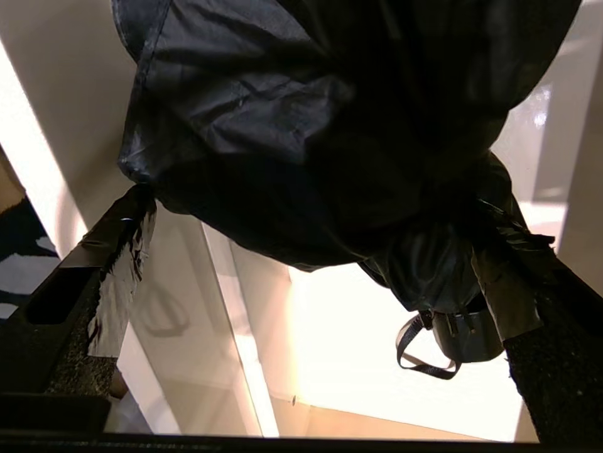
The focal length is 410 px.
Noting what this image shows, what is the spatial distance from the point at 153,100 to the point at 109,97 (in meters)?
0.040

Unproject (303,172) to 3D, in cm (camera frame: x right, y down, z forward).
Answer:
(0.0, -1.6, 12.2)

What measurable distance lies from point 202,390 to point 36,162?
0.426ft

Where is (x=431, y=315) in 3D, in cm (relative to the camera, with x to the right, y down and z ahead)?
(7.1, 4.9, 23.0)

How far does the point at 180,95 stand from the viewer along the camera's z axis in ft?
0.337

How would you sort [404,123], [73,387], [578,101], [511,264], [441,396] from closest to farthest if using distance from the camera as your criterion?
1. [73,387]
2. [511,264]
3. [404,123]
4. [578,101]
5. [441,396]

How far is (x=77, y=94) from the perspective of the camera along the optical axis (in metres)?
0.119

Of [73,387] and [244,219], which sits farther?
[244,219]

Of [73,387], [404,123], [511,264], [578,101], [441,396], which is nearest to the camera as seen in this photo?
[73,387]

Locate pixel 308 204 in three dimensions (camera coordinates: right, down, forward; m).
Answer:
(0.002, -0.007, 0.129)

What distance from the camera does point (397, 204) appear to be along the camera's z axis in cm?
14.1

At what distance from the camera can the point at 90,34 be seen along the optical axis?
123 millimetres

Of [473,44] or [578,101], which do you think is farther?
[578,101]

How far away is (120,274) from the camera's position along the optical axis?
96 mm

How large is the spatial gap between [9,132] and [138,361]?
9.0cm

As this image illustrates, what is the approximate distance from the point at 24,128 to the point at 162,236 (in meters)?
0.058

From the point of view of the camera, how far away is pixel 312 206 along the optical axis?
0.426ft

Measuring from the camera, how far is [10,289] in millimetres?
921

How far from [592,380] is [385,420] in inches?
11.72

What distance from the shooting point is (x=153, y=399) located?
0.534 ft

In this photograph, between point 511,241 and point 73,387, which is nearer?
point 73,387

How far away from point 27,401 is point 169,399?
0.386 feet

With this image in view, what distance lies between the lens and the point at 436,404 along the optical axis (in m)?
0.315
